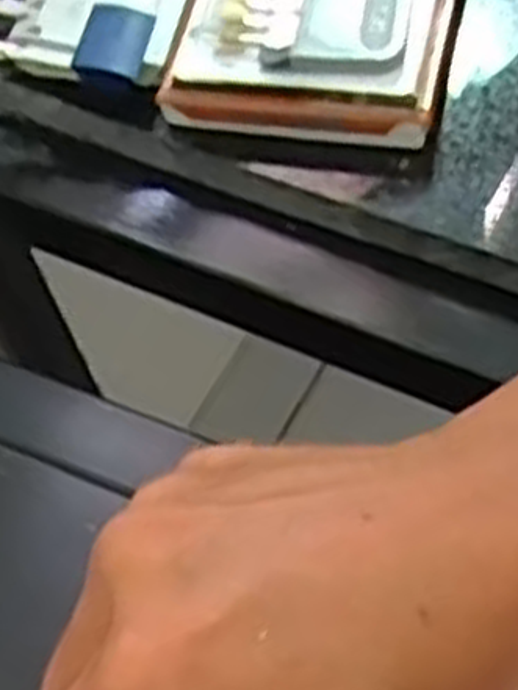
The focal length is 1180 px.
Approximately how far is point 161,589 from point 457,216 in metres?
0.199

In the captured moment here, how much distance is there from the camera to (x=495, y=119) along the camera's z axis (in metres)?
0.416

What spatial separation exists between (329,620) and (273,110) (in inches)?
8.87

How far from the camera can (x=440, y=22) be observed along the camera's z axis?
42.4 centimetres

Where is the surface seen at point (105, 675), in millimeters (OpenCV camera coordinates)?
(-30, 65, 231)

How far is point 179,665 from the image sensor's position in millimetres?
230

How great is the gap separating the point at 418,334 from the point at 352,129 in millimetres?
81

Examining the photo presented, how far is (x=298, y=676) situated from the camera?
232 millimetres

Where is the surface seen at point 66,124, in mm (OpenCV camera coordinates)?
(-72, -83, 460)

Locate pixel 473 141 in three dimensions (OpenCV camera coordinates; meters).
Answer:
(0.075, -0.070, 0.413)

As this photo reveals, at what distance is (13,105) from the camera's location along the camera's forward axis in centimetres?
46.9

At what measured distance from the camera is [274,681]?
0.231m

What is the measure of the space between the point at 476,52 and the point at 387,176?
1.077ft

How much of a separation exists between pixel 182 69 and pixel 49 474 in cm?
15.4

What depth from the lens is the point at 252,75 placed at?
0.413m

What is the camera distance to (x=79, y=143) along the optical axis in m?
0.471

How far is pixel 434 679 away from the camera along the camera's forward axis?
239 millimetres
